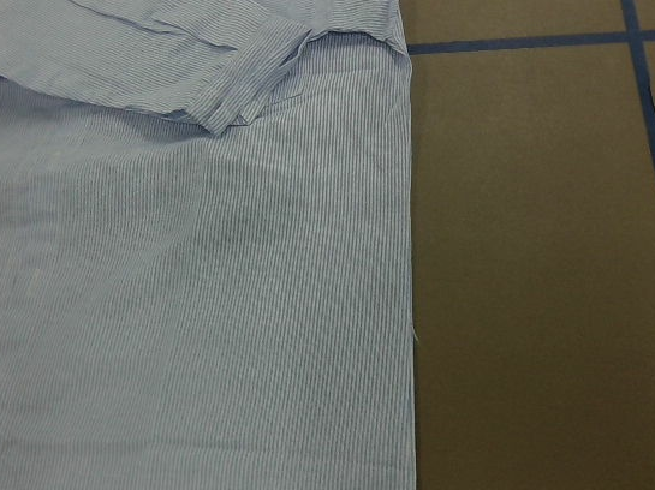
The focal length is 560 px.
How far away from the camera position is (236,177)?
0.397 m

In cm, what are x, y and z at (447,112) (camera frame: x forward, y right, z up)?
(40.1, 8.8, 9.7)

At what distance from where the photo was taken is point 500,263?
0.357 metres

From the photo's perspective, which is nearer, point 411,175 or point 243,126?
point 411,175

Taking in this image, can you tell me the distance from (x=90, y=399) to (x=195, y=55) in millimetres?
269

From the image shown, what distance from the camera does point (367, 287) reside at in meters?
0.362

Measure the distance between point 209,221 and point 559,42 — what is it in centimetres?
29.0

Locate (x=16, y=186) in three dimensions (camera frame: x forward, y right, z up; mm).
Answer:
(418, -233, 44)

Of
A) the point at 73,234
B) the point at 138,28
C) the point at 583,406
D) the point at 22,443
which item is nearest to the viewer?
the point at 583,406

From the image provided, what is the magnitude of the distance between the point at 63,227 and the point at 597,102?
39.2cm

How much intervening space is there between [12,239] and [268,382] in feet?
0.719

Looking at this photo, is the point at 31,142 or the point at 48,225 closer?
the point at 48,225

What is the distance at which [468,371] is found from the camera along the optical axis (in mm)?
338

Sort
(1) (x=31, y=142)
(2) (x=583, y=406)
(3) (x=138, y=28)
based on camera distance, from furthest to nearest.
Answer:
(3) (x=138, y=28) → (1) (x=31, y=142) → (2) (x=583, y=406)

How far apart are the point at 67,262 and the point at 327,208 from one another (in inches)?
7.36

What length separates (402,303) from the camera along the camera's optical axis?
35.6 centimetres

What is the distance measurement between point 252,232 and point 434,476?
0.191 metres

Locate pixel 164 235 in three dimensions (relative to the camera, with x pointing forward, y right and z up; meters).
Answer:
(0.391, -0.114, 0.006)

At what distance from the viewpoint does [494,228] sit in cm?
36.6

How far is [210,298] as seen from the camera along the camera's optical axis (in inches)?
14.78

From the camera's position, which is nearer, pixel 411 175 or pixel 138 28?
pixel 411 175

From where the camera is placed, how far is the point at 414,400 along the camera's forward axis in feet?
1.098

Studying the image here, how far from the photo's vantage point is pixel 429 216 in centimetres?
37.5
